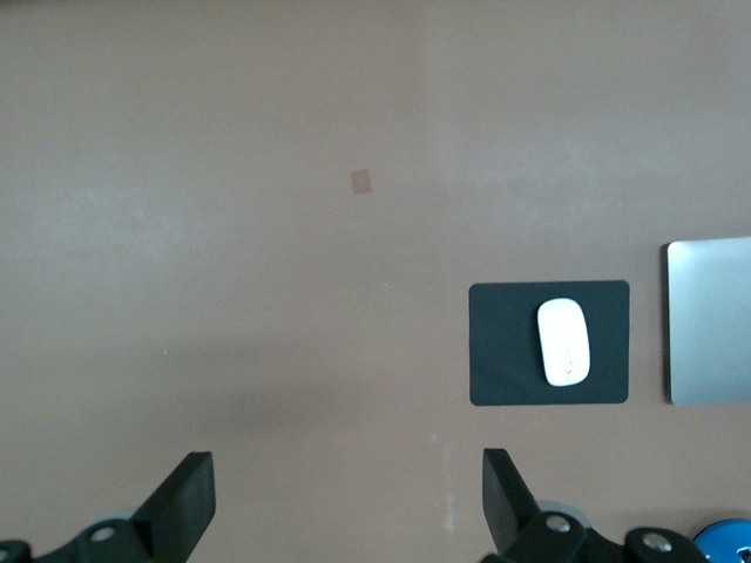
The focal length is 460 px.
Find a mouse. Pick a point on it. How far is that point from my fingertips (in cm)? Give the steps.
Where the fingertips would meet: pixel (350, 458), depth ≈ 16.4 cm
Mouse: pixel (563, 341), depth ≈ 56.9 cm
Ahead = object depth − fingertip depth = 56.9 − 16.4 = 40.5 cm
Right of the fingertips ≈ 24.2 cm
Down from the fingertips ≈ 0.7 cm
Straight-line distance = √(ahead² + right² + down²) = √(40.5² + 24.2² + 0.7²) = 47.2 cm
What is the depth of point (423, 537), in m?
0.617
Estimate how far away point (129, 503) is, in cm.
62.7
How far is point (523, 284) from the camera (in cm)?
58.4
